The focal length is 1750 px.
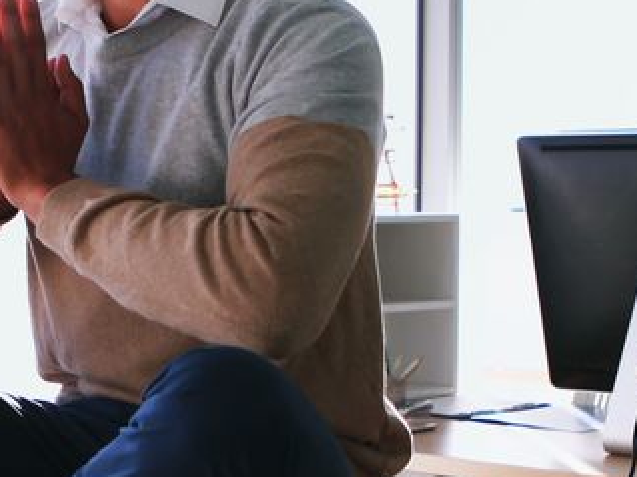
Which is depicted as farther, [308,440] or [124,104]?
[124,104]

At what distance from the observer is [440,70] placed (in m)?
5.06

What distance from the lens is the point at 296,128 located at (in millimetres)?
1543

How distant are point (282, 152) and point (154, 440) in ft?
1.15

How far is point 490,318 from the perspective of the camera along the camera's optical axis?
514cm

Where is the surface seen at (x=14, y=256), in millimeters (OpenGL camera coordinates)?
(-669, -40, -3824)

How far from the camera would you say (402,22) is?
5058mm

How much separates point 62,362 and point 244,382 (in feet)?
1.74

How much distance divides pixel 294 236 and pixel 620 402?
1362 millimetres

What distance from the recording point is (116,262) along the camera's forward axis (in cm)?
150

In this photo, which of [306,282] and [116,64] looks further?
[116,64]

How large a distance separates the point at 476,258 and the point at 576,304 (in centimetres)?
236

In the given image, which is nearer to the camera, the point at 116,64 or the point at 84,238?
the point at 84,238

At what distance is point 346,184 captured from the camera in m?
1.52

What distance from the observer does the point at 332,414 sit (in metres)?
1.66

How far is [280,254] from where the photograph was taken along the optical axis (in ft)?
4.80

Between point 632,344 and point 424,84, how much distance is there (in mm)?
2490

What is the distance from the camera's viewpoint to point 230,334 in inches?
58.7

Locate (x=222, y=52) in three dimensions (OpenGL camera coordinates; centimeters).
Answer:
(-9, 18, -171)

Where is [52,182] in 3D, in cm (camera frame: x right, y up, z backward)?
(-24, 5, -156)

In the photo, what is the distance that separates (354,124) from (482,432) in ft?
5.03
